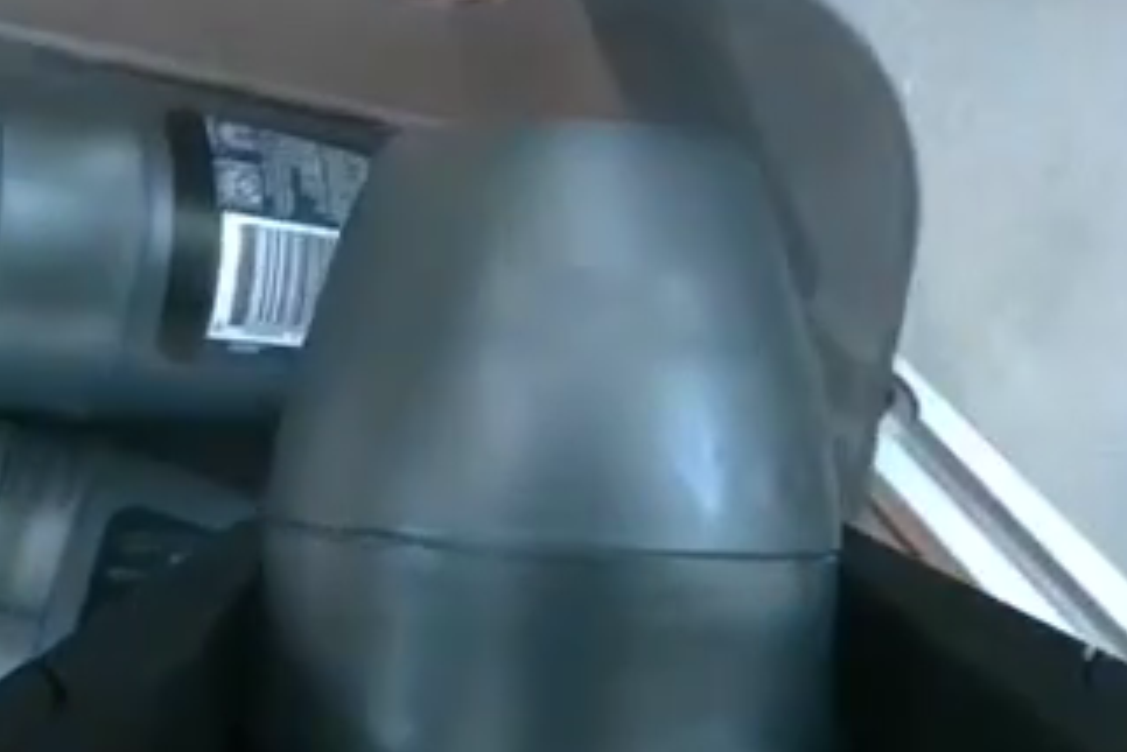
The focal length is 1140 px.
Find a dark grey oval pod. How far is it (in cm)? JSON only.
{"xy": [558, 519], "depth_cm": 7.9}
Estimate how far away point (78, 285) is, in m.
0.128
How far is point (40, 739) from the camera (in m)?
0.063
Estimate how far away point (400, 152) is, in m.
0.096
